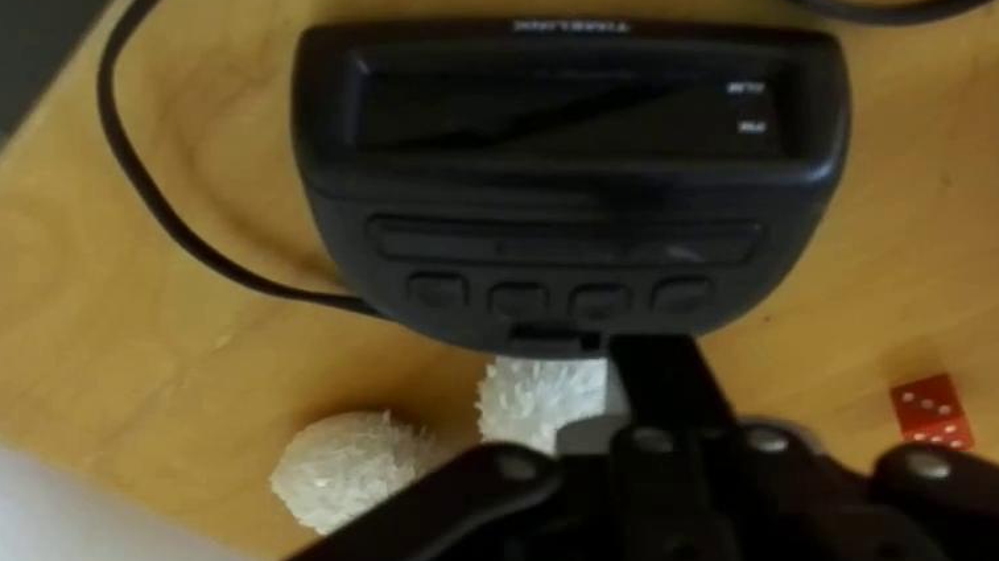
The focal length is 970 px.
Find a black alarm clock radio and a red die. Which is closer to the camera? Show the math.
Black alarm clock radio: pixel (566, 194), depth: about 16.1 cm
Red die: pixel (932, 412), depth: about 25.3 cm
Comparison: 16.1 < 25.3
Closer: black alarm clock radio
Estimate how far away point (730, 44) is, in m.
0.169
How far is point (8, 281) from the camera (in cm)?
24.6
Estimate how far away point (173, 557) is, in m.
0.379
